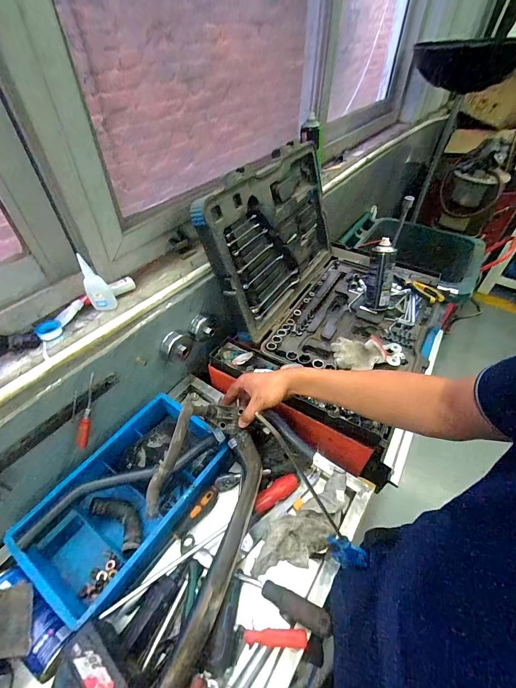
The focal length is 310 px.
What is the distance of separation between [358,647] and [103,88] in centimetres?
214.4

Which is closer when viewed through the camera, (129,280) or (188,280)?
(129,280)

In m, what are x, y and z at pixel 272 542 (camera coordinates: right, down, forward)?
(0.025, 0.349, 0.546)

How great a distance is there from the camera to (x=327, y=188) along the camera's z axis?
3.628 ft

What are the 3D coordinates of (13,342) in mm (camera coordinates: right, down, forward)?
(-395, -2, 503)

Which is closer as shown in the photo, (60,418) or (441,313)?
(60,418)

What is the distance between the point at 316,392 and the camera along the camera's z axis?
54.3 centimetres

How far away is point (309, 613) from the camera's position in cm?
46.9

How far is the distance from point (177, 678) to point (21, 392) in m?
0.450

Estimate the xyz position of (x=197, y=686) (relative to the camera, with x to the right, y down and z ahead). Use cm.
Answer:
(-8.0, 45.1, 41.0)

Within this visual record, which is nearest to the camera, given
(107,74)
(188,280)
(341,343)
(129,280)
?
(129,280)

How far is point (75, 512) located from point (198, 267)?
0.542 meters

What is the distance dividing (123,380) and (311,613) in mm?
593

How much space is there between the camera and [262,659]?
470mm

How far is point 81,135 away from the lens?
18.60 inches

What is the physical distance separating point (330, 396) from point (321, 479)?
0.234 meters

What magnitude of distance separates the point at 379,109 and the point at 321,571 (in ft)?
6.415

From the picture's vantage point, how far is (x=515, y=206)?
2036mm

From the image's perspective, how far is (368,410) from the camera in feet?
1.668

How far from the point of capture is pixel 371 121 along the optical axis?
1.544m

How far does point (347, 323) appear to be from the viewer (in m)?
0.875

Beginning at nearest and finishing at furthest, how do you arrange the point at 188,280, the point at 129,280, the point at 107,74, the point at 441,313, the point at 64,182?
1. the point at 64,182
2. the point at 129,280
3. the point at 188,280
4. the point at 441,313
5. the point at 107,74

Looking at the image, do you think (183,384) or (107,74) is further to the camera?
(107,74)
